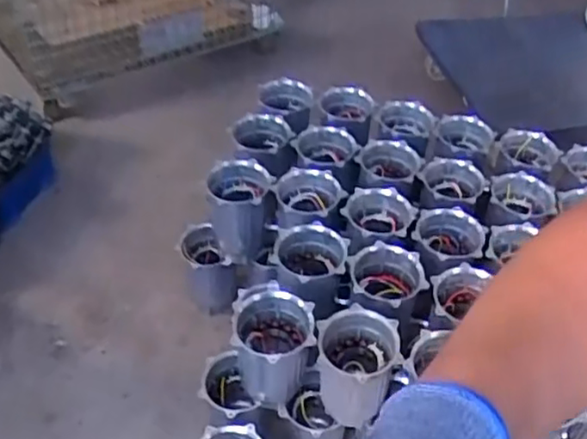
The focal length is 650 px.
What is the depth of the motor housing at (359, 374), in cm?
129.7
